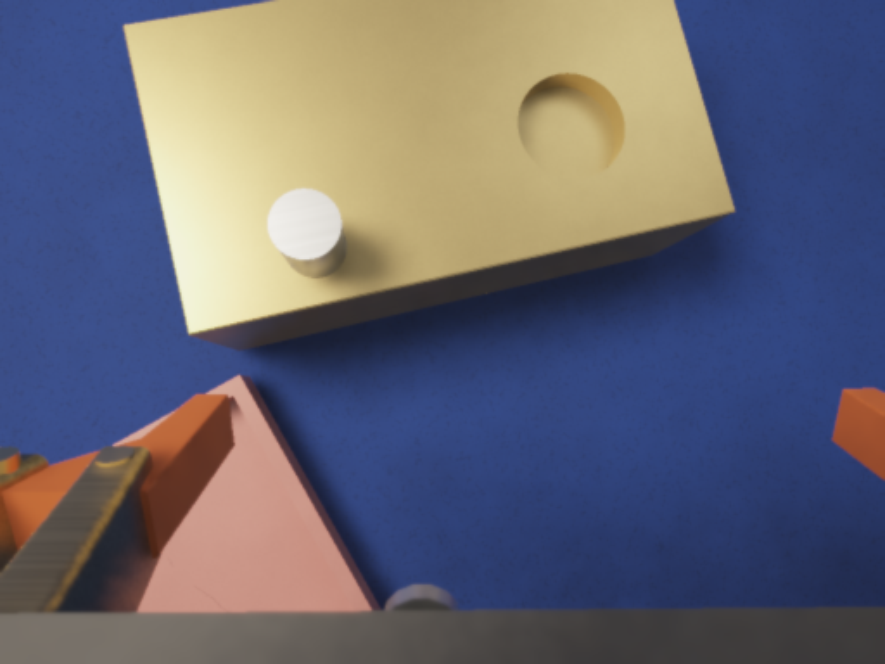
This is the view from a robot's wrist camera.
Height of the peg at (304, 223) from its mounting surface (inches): 0.8
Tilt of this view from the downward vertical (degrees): 8
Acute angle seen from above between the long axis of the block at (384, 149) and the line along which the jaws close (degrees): 13
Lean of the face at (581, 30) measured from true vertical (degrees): 90
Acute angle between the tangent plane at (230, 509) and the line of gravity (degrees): 90
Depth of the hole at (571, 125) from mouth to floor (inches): 0.3
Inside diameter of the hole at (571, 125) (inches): 1.2
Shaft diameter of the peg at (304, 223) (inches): 0.6
